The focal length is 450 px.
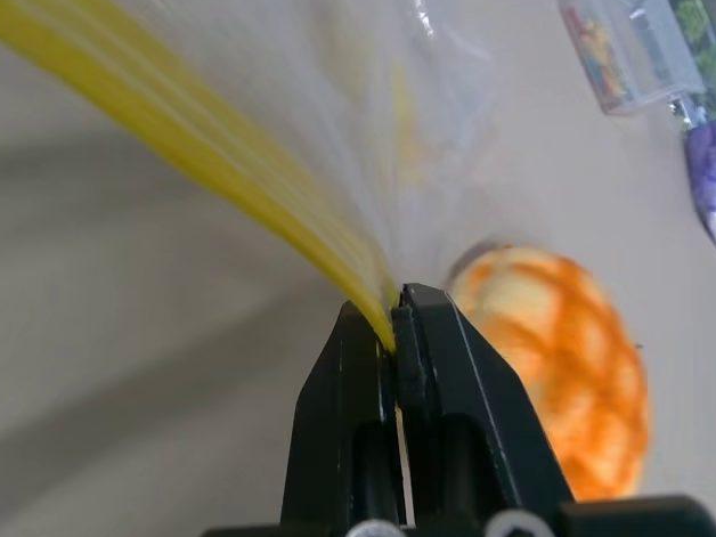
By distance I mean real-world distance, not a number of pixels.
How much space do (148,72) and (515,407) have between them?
8.0cm

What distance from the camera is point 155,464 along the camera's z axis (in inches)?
3.44

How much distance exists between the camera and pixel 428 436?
63mm

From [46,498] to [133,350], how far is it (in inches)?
1.13

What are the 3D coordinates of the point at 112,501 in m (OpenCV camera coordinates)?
(-0.046, 0.043, 0.082)

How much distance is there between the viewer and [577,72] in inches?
10.59

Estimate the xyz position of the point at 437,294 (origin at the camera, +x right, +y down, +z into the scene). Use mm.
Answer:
(15, 5, 88)

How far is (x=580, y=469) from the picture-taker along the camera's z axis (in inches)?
4.76

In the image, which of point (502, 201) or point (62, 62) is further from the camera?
point (502, 201)

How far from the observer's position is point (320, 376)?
7.0 cm

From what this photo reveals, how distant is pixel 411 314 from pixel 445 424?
21mm

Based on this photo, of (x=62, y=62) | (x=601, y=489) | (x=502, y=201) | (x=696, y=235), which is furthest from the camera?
(x=696, y=235)

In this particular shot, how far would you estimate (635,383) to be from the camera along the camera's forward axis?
14.0 centimetres

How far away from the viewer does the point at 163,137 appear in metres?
0.077

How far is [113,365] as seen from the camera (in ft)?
0.289

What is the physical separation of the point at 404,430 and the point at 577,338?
90 mm

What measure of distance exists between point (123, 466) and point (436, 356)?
6.4cm

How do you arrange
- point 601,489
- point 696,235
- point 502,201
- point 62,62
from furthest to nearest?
1. point 696,235
2. point 502,201
3. point 601,489
4. point 62,62

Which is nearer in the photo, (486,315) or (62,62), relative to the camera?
(62,62)

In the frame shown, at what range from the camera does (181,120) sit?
7.9 cm

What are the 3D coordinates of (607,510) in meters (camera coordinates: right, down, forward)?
(0.028, 0.027, 0.050)
